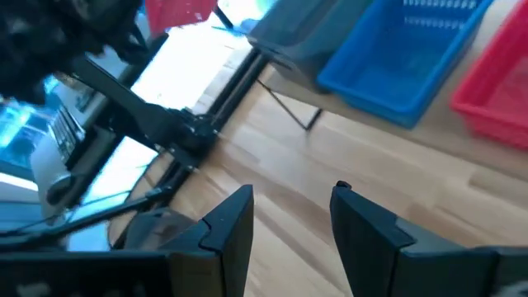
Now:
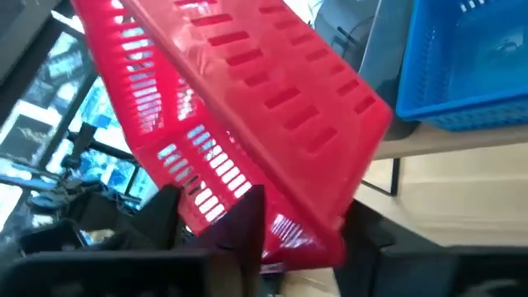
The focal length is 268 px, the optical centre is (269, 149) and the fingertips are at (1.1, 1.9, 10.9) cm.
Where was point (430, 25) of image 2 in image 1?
[373, 23]
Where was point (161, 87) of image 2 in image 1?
out of view
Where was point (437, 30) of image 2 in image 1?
[374, 29]
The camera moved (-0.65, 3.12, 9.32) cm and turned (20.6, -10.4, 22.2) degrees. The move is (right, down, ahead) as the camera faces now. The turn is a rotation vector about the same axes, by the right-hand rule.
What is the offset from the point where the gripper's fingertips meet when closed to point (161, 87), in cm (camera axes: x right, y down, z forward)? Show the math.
Match in image 1: out of view, so can't triangulate
Depth by eye ~ 19.0 cm
Right of the camera = (x - centre x) * depth / focal length = (161 - 269) * 19.0 / 268 = -7.7 cm
Down from the camera = (y - centre y) * depth / focal length = (87 - 149) * 19.0 / 268 = -4.4 cm
From the fingertips = (right, down, depth) - fingertips = (-7.7, -4.4, 19.0) - (1.1, 1.9, 10.9) = (-8.8, -6.3, 8.1) cm
Is that point where the fingertips would close? no
